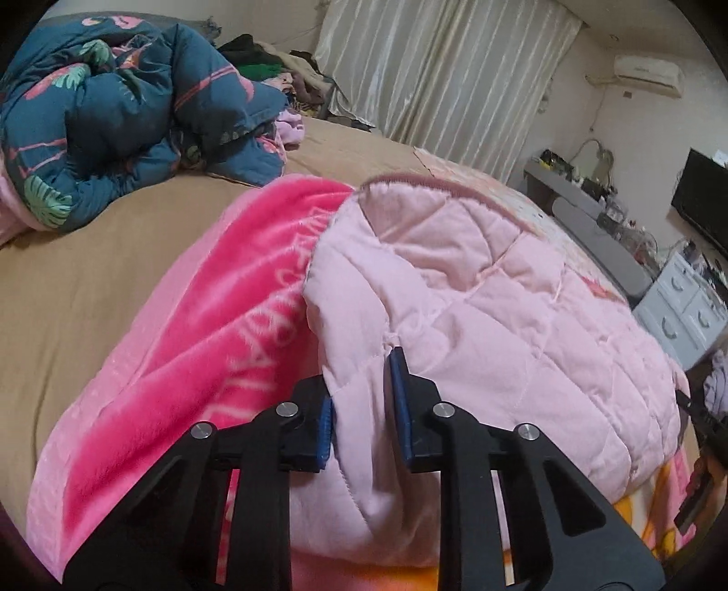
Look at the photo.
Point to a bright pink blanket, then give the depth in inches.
(x=219, y=318), 9.2 in
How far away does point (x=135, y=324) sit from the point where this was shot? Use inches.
about 7.9 in
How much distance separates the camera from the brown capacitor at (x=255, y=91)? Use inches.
not in this picture
